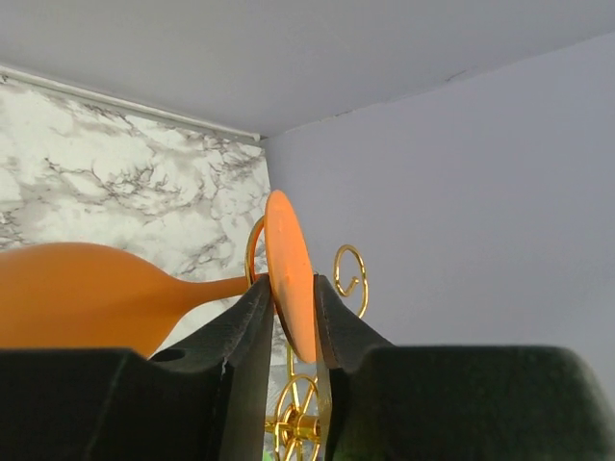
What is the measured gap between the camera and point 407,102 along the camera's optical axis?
2.359ft

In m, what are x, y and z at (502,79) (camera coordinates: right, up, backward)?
(0.335, 0.259, -0.640)

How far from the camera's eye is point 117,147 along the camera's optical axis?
509 mm

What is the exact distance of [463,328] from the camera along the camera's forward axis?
0.698 metres

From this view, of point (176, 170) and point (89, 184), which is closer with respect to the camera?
point (89, 184)

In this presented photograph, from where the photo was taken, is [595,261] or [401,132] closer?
[595,261]

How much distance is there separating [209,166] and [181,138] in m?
0.072

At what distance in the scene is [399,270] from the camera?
2.458 feet

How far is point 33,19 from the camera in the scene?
34.3 cm

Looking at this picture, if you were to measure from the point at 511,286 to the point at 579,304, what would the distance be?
10.3cm

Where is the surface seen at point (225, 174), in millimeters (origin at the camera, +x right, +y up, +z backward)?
(-152, 104, -702)

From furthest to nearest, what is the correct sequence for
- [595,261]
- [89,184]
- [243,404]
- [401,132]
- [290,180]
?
[290,180] → [401,132] → [595,261] → [89,184] → [243,404]

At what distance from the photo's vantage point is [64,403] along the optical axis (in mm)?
31

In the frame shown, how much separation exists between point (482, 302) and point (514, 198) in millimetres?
193

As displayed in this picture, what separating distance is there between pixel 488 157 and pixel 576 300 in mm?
279

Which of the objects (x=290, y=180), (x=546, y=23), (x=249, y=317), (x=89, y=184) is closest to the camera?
(x=249, y=317)

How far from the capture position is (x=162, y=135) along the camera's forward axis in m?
0.581

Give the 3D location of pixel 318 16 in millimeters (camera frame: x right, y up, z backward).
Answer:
(11, 227, -400)

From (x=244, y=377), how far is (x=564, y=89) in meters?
0.725

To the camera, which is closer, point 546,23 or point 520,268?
point 546,23

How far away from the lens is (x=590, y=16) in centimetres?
51.1

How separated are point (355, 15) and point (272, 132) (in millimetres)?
447

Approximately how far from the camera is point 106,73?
18.37 inches
